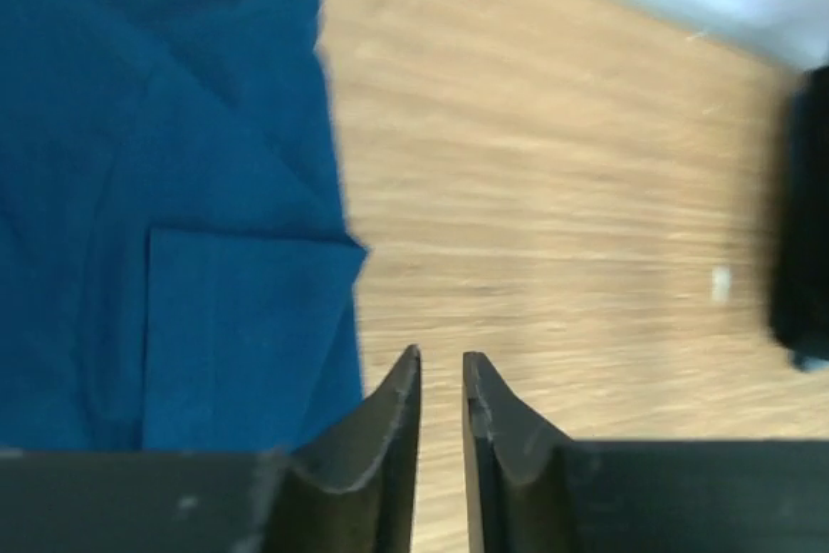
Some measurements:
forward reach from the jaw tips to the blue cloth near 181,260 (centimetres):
7
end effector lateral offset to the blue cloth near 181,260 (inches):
4 to the left
